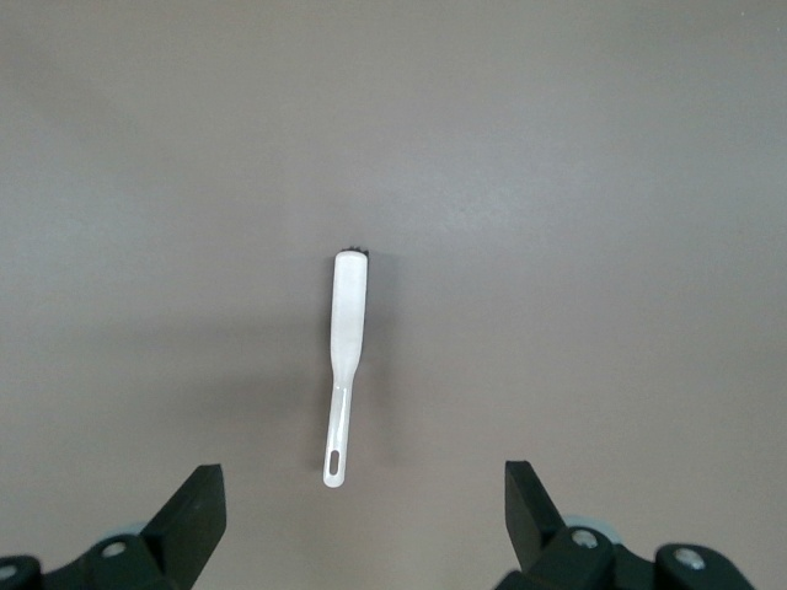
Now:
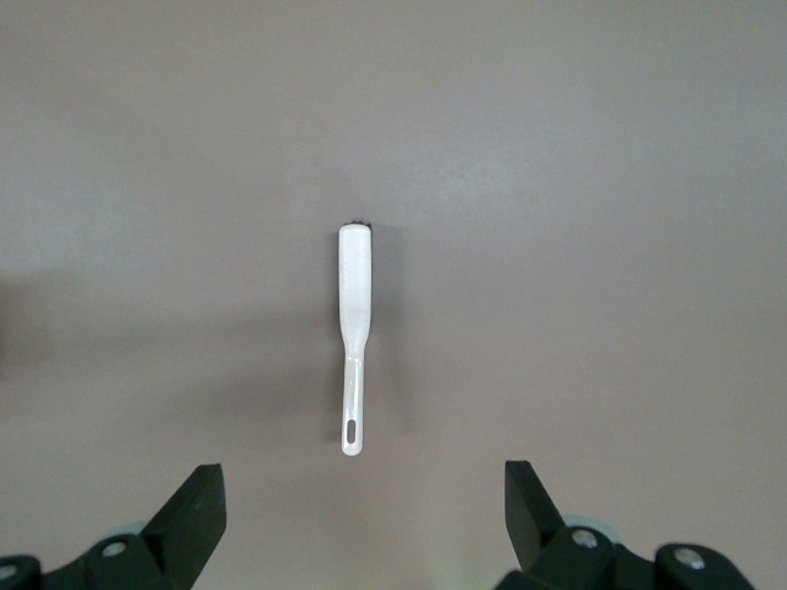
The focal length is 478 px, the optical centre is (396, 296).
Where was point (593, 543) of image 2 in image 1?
on the gripper
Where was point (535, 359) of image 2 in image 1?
[526, 398]
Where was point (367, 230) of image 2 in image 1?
[363, 258]
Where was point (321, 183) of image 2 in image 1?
[321, 207]
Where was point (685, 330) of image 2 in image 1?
[680, 377]
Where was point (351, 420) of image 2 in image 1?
[334, 451]
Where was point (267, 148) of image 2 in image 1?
[269, 168]
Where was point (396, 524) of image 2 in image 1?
[375, 558]
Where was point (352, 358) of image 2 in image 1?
[340, 387]
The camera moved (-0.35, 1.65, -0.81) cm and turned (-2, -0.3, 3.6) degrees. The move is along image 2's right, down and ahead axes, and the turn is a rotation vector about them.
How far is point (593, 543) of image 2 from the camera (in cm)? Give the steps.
In image 1: it moves with the camera, so can't triangulate
Depth: about 10.6 cm
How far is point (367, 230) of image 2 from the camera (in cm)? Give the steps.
In image 1: (363, 258)
Lens distortion: small
Corrected for the turn = (363, 258) rotated by (2, 0.3, -3.6) degrees = (363, 243)
Shift in y = 243 - 230 = 13 px
Pixels from centre = 243 - 296 = -53 px
Depth = (focal length * move down - pixels from centre * move ahead) / shift = (478 * 1.65 - (-53) * (-0.81)) / 13 = (788.7 - 42.93) / 13 = 745.77 / 13 = 57.4 cm
